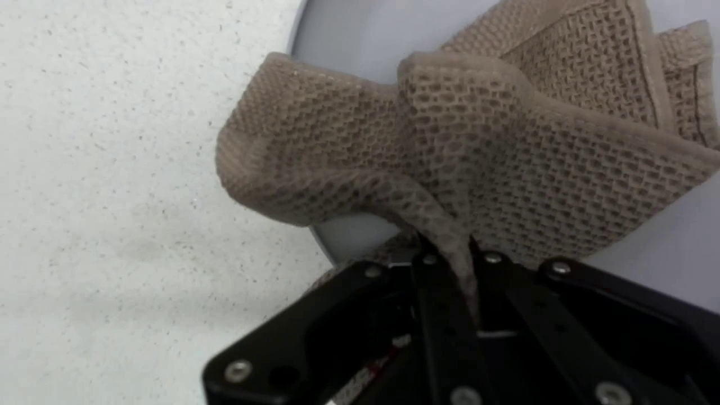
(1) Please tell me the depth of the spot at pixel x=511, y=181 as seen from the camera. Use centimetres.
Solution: 17.1 centimetres.
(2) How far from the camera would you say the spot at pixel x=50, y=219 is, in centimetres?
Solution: 29.6 centimetres.
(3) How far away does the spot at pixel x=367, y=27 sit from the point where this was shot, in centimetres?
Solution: 20.4 centimetres.
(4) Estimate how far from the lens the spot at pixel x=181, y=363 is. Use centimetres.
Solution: 31.4 centimetres.
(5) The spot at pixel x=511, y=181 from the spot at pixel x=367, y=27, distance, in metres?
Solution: 0.103 metres.
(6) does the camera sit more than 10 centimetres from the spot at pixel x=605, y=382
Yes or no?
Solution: No.
